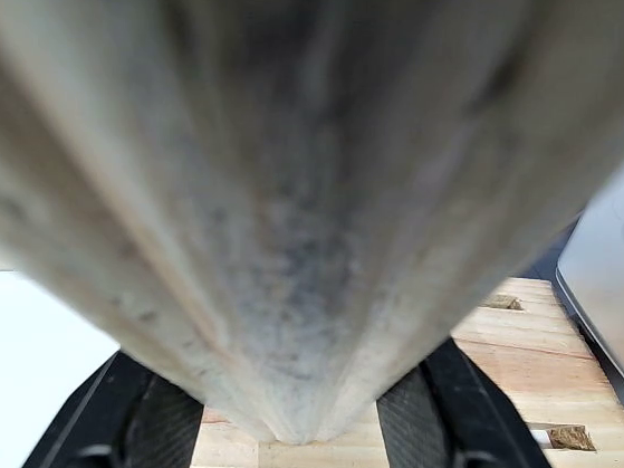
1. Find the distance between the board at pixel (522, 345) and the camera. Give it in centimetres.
roughly 15 centimetres
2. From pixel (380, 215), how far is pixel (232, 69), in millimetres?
roughly 22 millimetres
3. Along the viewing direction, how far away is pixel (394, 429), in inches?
roughly 3 inches
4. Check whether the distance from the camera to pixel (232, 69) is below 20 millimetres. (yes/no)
no
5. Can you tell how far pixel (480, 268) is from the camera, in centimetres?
roughly 5 centimetres
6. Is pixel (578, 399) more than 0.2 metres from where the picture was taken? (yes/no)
no
